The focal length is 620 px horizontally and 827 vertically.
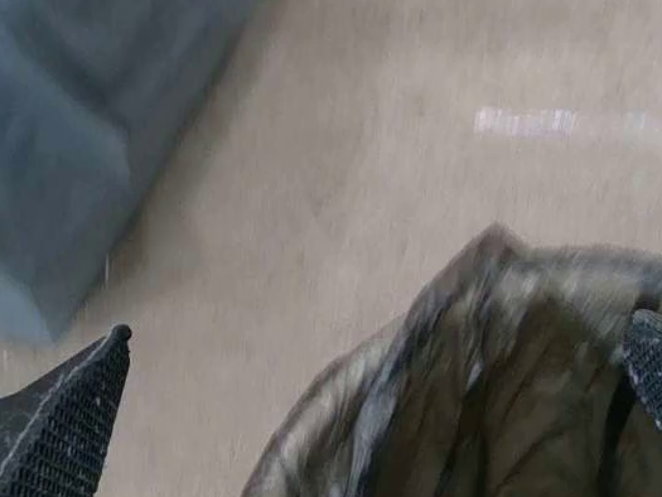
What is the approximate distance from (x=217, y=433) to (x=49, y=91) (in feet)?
0.889

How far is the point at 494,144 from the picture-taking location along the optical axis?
779 mm

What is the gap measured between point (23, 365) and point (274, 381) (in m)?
0.294

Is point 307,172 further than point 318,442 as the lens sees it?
Yes

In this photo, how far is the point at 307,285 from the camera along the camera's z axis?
68.0 centimetres

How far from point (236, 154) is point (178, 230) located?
12.6cm

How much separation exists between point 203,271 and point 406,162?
0.890 ft

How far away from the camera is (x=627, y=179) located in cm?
70.2

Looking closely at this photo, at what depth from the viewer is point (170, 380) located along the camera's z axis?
0.625 meters

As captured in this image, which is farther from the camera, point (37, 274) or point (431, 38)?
point (431, 38)

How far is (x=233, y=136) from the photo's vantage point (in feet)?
2.885

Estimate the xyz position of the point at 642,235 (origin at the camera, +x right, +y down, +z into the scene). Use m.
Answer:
(0.327, -0.010, 0.648)

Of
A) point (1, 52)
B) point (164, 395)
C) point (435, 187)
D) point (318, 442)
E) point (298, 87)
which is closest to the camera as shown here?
point (318, 442)

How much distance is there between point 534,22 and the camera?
3.093 feet

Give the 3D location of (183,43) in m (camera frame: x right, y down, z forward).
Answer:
(-0.179, -0.187, 0.766)

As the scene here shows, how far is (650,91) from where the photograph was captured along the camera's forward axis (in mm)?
796

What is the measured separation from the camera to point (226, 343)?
2.115 feet

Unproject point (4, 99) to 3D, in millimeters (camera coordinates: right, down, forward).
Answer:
(-264, -91, 504)

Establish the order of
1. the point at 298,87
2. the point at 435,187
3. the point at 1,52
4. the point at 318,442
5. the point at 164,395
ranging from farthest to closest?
1. the point at 298,87
2. the point at 435,187
3. the point at 164,395
4. the point at 1,52
5. the point at 318,442

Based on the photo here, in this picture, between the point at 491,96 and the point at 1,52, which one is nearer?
the point at 1,52

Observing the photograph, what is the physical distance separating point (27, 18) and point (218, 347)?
288 millimetres

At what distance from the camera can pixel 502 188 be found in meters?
0.727

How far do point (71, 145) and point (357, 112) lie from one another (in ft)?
1.375
